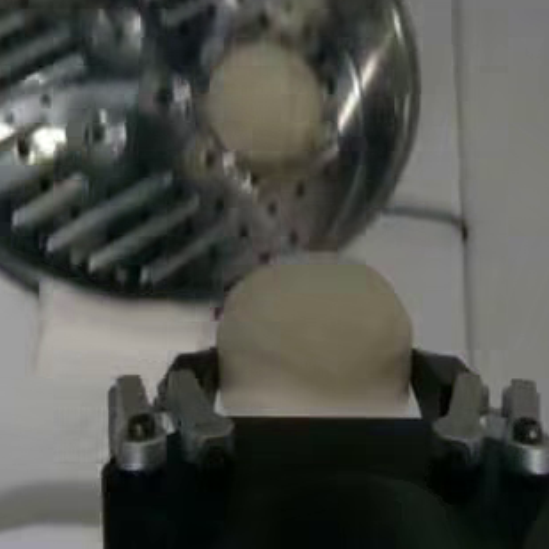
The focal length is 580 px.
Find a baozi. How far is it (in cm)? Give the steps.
Position in the image: (265, 102)
Endpoints: (222, 139), (312, 72)
Span in pixels = √((312 − 222)² + (139 − 72)²) = 112 px
Actual span ≈ 7.4 cm
Depth = focal length × actual span ÷ span in pixels = 580 × 7.4 ÷ 112 = 38.3 cm
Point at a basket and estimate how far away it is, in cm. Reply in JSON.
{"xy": [52, 57], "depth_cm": 37.1}
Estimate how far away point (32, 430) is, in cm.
44.3
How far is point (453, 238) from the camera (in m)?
0.59
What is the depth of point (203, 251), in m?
0.37
